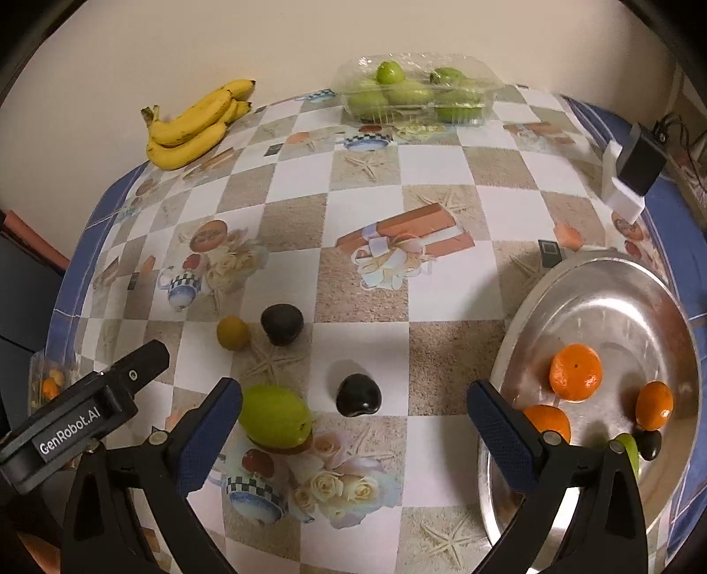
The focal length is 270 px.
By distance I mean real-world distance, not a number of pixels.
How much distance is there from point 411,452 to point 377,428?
2.7cm

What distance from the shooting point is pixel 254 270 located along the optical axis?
0.219 m

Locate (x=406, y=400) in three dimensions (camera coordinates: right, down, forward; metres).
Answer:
(0.034, 0.060, 0.159)

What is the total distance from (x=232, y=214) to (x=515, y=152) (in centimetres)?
30.4

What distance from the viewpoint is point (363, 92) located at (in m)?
0.223

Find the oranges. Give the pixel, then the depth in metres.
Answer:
(575, 372), 0.114 metres

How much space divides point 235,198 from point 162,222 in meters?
0.131

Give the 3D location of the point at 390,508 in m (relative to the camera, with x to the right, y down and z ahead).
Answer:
(0.024, 0.129, 0.134)

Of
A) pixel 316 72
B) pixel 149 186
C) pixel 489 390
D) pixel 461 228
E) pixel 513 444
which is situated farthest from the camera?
pixel 149 186

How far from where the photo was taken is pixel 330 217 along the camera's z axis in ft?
0.727

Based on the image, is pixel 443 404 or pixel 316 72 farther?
pixel 316 72

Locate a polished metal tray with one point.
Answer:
(618, 287)

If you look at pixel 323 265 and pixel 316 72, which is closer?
pixel 323 265

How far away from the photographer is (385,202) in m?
0.215

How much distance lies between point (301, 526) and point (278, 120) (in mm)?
466

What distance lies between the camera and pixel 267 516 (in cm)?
14.3

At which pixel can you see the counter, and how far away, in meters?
(361,185), 0.228 meters

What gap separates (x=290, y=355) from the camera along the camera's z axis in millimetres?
186

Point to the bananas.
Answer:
[194,125]

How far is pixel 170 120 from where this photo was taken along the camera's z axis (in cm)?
34.5

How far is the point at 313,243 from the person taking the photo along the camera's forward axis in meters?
0.215

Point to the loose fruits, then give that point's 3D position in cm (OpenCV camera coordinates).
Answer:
(358, 394), at (0.3, 5.2, 14.8)
